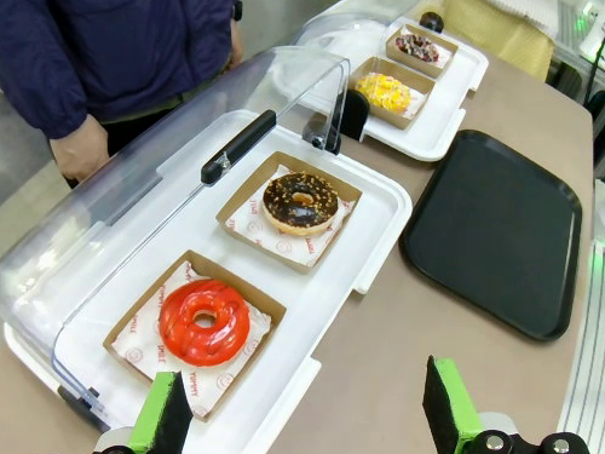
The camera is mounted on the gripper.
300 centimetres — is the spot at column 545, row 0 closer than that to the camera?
yes
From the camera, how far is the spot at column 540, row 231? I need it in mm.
619 millimetres
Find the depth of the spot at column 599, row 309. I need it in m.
0.696 metres
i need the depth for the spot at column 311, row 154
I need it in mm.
606 millimetres
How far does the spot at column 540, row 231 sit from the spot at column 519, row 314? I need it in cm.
16.8 centimetres
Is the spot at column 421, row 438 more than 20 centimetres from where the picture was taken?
yes
